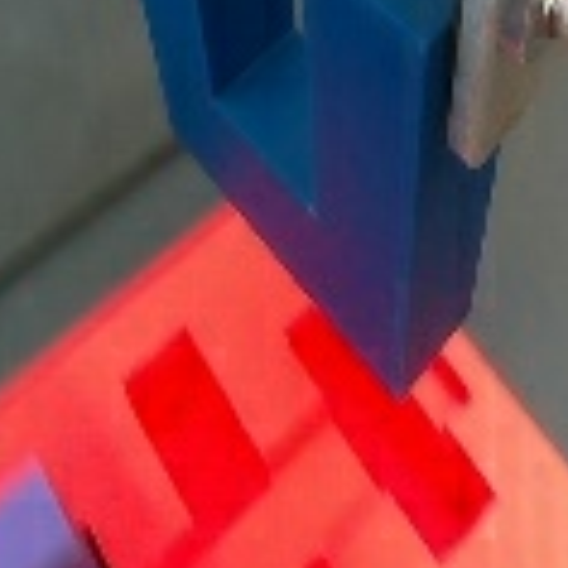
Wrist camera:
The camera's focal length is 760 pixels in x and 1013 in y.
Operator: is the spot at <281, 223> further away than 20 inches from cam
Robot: No.
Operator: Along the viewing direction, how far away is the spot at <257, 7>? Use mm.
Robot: It's roughly 205 millimetres from the lens.
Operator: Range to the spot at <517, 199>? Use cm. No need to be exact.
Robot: I'd say 44 centimetres.
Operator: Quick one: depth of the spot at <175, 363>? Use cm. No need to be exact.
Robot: The depth is 37 centimetres.
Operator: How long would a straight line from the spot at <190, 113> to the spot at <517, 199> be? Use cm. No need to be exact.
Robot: I'd say 27 centimetres.
